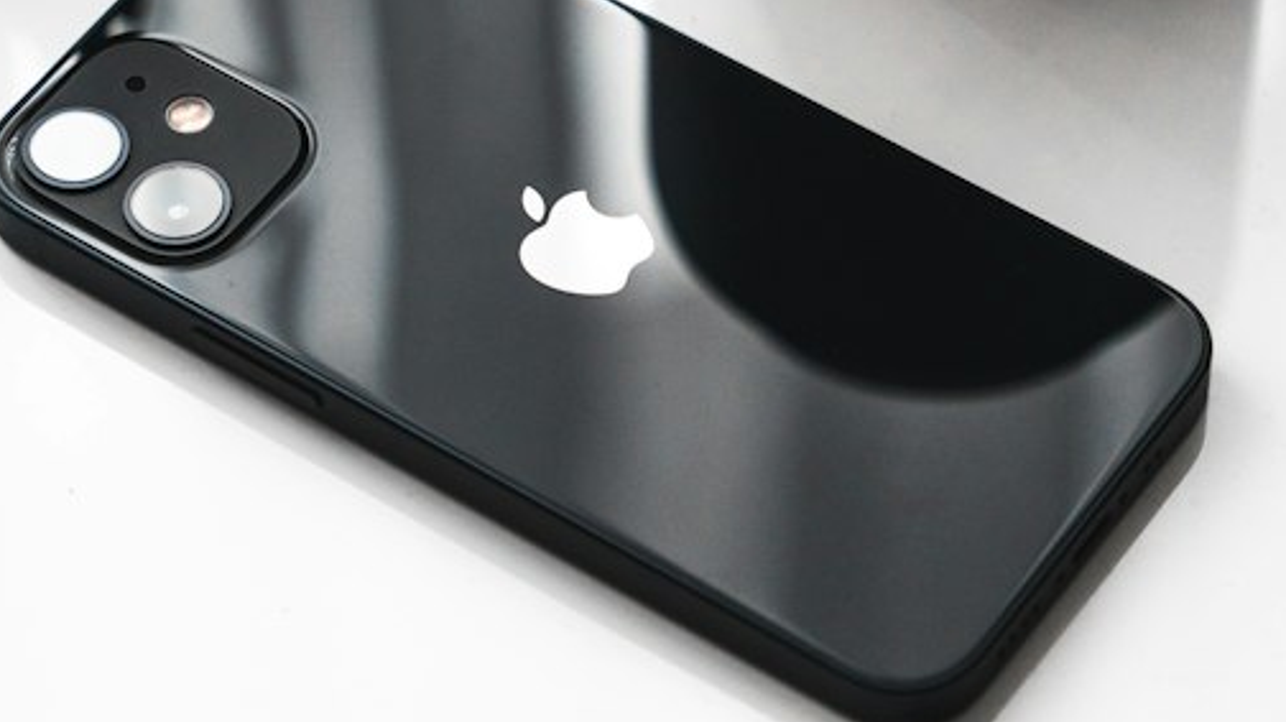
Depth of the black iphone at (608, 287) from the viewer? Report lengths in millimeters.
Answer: Around 525 millimeters.
